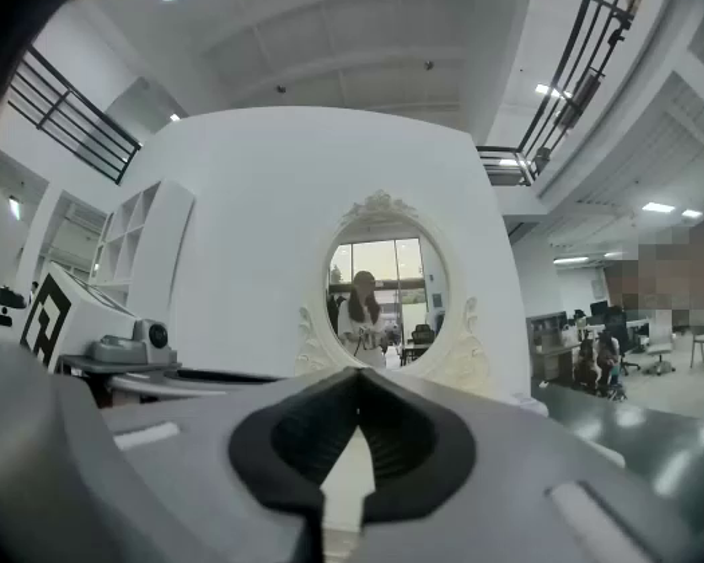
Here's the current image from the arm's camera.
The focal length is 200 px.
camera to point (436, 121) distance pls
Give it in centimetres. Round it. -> Somewhere near 384 centimetres.
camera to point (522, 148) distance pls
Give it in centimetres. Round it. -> Somewhere near 225 centimetres.
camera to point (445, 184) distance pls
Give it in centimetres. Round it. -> Somewhere near 77 centimetres.
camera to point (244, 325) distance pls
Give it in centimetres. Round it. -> Somewhere near 80 centimetres.
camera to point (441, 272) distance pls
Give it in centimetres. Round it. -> Somewhere near 70 centimetres.
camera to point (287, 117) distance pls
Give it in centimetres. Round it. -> Somewhere near 112 centimetres.
